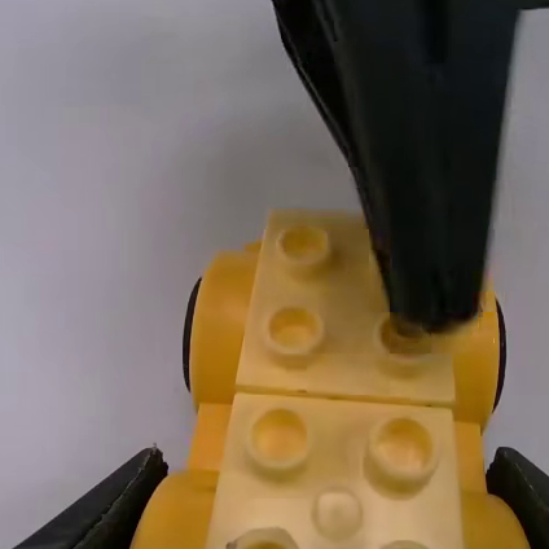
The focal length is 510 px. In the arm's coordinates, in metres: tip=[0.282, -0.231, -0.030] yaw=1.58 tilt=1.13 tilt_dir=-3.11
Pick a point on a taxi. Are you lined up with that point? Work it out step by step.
Taxi: at (333, 434)
Spot straight below the gripper: (320, 479)
Gap right in the image ~ 0.003 m
Gap up in the image ~ -0.005 m (measured in the arm's xy plane; from this camera angle, the point appears above the landing spot)
Image right, in the arm's axes = (cos(yaw), sin(yaw)) = (cos(1.58), sin(1.58)) = (-0.009, 1.000)
Image up, in the arm's axes = (-sin(yaw), cos(yaw)) = (-1.000, -0.009)
Move = gap right * image right + gap up * image up = 0.003 * (-0.009, 1.000) + (-0.005) * (-1.000, -0.009) = (0.005, 0.003) m
Target = tip + move = (0.282, -0.231) + (0.005, 0.003) = (0.287, -0.228) m
Length of the move = sqrt(0.005**2 + 0.003**2) = 0.006 m
Lined up (within 0.02 m)? 0.006 < 0.02, so yes
